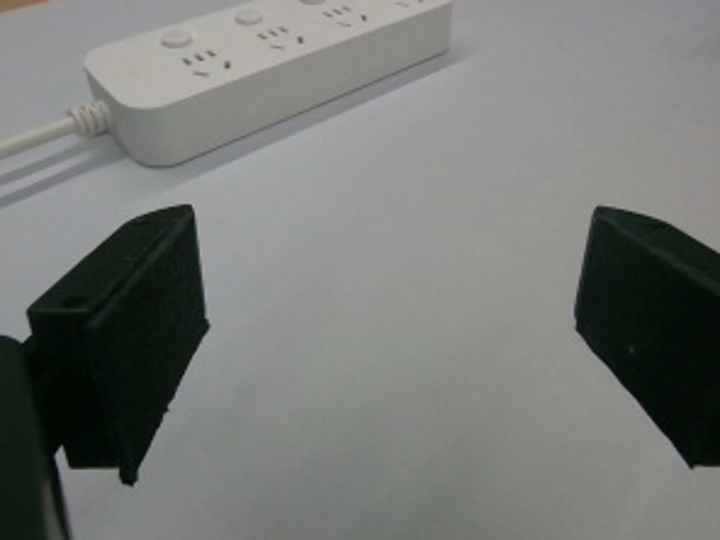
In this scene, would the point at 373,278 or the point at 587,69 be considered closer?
the point at 373,278

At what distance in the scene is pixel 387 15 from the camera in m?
0.285

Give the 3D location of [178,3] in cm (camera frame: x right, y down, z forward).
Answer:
(-12.6, -18.6, 36.2)

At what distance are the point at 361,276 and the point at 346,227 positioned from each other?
27 mm

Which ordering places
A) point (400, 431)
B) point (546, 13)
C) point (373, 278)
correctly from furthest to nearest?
point (546, 13) → point (373, 278) → point (400, 431)

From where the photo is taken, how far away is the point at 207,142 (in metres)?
0.245

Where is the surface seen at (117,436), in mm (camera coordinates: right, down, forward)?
(-35, 24, 75)

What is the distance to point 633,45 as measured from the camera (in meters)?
0.335

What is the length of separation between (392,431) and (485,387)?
0.112 feet

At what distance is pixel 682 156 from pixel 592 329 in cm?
20.2

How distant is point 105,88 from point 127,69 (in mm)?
17

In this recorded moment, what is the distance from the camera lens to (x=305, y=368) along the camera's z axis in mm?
175

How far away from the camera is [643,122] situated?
10.89 inches

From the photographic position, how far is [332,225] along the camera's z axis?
8.70 inches

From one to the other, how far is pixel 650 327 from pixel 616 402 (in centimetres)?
9.5

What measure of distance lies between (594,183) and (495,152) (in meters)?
0.048

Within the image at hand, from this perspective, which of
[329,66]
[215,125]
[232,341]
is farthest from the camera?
[329,66]

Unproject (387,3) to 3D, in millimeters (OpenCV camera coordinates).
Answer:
(16, -150, 294)

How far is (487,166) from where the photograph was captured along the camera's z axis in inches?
9.82

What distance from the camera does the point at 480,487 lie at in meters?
0.151

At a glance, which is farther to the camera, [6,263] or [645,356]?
[6,263]

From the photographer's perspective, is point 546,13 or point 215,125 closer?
point 215,125

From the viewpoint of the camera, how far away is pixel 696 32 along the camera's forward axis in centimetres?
34.8
